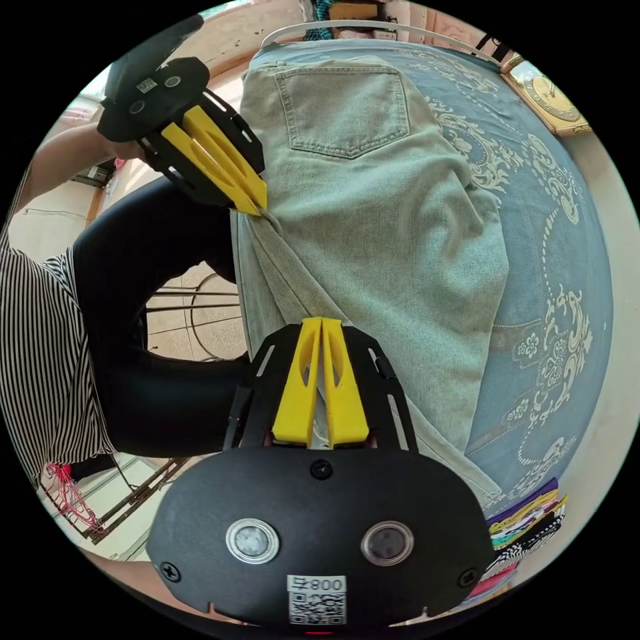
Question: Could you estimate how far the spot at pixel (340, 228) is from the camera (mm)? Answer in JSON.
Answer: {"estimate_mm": 167}

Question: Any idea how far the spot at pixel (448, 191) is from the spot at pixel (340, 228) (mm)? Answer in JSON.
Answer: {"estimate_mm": 116}

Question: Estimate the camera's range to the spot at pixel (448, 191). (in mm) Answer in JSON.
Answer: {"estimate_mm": 124}

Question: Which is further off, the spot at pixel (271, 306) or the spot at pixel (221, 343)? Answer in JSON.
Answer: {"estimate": "spot at pixel (221, 343)"}

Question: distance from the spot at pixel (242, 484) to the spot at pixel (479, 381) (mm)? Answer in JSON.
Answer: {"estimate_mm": 246}

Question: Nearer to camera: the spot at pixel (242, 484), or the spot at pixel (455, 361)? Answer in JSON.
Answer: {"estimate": "spot at pixel (242, 484)"}

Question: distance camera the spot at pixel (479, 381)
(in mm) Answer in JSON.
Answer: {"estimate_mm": 164}

